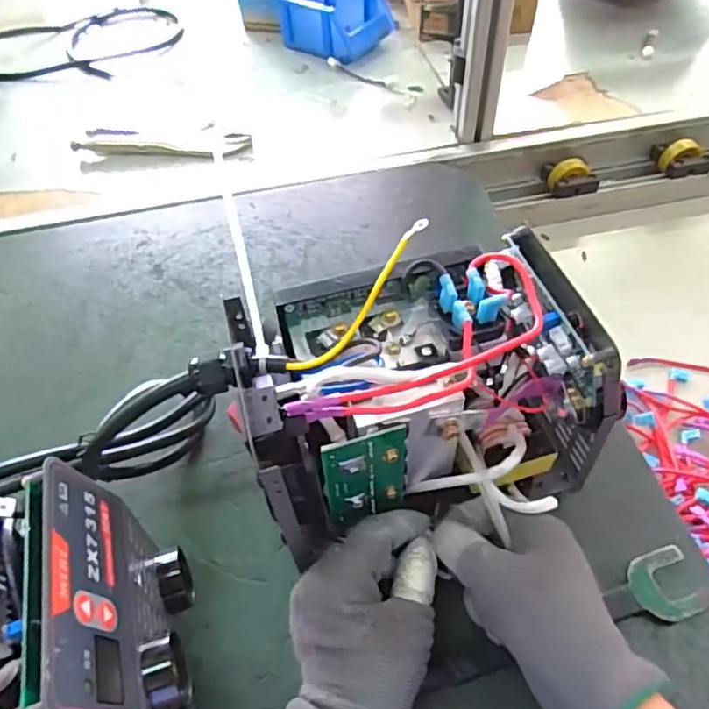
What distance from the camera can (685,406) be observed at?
1.839 ft

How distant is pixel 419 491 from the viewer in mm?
370

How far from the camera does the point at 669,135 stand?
75.3 cm

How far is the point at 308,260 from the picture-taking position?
0.590 metres

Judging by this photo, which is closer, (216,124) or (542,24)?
(216,124)

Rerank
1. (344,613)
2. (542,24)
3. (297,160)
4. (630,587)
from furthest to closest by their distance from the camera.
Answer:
(542,24)
(297,160)
(630,587)
(344,613)

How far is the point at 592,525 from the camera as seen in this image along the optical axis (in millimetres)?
413

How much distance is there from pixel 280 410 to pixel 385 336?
0.087 metres

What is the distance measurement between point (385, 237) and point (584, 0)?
0.647m

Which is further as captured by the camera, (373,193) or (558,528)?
(373,193)

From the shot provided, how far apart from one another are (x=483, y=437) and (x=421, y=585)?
0.099 meters

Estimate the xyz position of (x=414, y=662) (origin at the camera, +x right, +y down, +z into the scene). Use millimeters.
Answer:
(33, 165, 313)

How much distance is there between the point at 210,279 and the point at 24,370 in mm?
184

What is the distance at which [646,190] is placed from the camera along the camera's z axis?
73.3 cm

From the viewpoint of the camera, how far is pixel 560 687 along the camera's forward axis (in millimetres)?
277

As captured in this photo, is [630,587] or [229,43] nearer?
[630,587]

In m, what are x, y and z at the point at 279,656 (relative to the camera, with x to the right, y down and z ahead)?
(-0.047, 0.190, 0.366)

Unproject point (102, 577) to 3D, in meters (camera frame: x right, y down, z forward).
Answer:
(-0.116, 0.103, 0.268)

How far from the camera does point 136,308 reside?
22.03 inches

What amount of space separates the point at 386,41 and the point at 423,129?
212 millimetres

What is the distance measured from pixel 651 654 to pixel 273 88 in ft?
2.494

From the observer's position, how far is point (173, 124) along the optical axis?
752 mm

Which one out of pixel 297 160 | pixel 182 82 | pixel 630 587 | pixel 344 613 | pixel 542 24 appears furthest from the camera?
pixel 542 24
